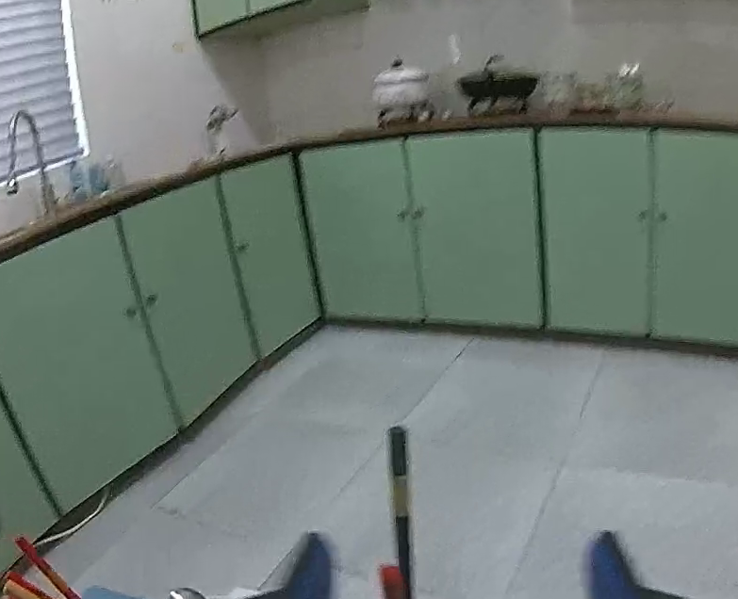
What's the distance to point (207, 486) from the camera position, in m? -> 1.490
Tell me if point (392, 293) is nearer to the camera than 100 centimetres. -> no
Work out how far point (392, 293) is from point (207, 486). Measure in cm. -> 104.7
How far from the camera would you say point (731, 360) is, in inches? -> 63.6
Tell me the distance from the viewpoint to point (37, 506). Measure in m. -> 1.290
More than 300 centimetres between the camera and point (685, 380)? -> no
